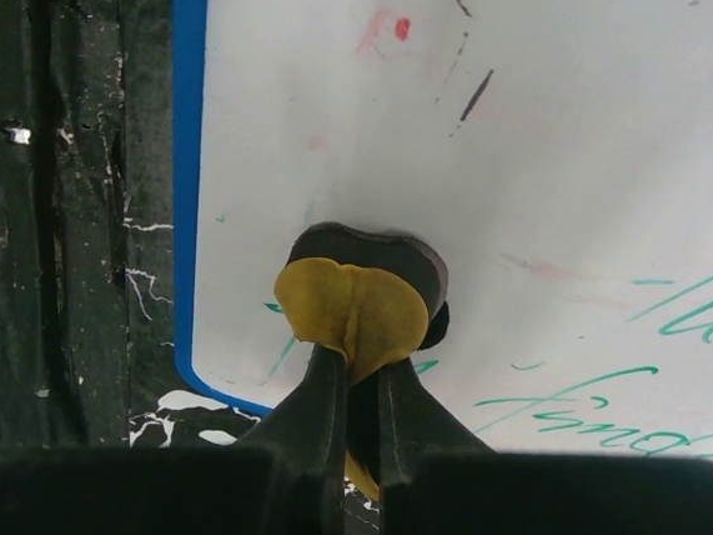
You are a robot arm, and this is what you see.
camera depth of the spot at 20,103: 175 mm.
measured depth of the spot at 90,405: 213 mm.
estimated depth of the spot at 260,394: 198 mm.
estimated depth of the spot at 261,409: 202 mm.
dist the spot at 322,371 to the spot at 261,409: 99 mm.
